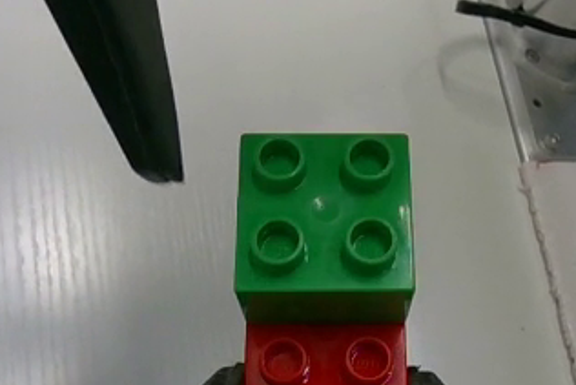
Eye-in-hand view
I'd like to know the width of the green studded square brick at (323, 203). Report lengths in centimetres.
Something like 3.1 centimetres.
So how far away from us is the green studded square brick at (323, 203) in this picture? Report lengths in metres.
Close to 0.131 metres.
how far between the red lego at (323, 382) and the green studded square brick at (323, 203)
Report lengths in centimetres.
They're about 3.4 centimetres apart.
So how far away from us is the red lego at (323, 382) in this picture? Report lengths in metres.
About 0.138 metres from the camera.
